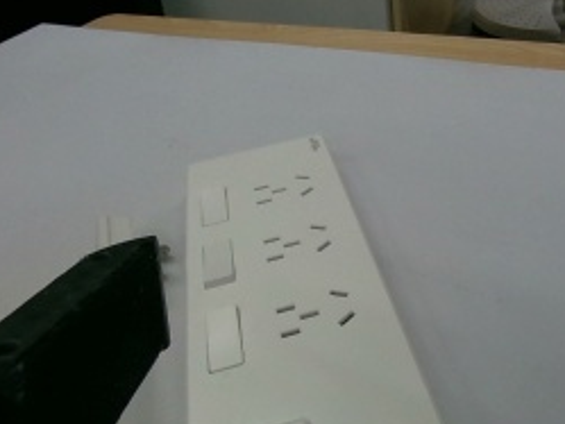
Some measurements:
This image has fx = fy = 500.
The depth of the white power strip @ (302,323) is 0.20m.
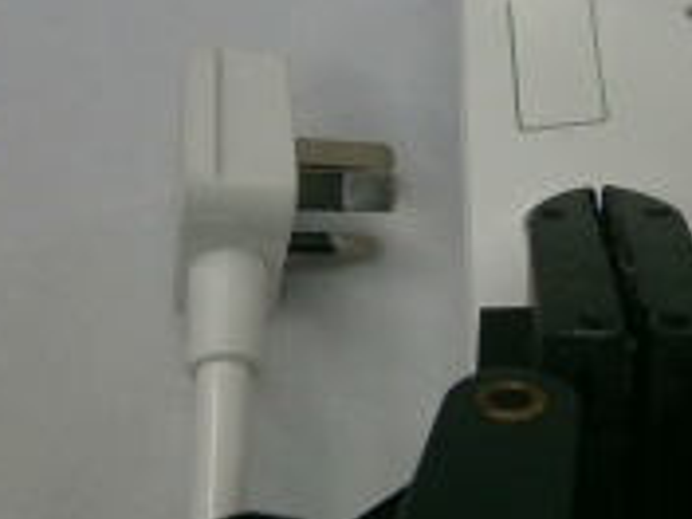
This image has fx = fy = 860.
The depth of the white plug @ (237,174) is 0.13m.
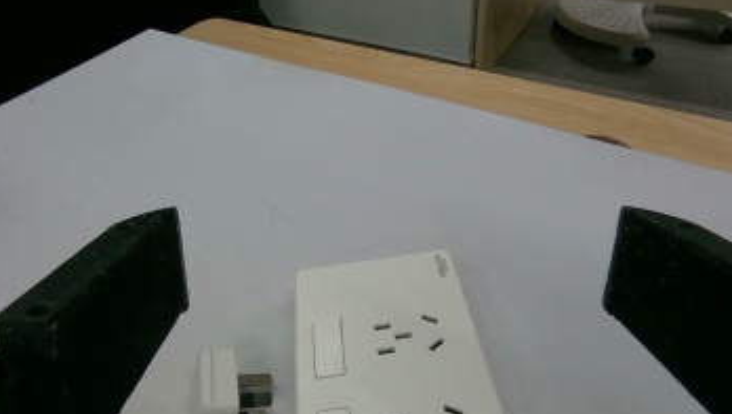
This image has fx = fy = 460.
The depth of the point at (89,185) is 0.36m.
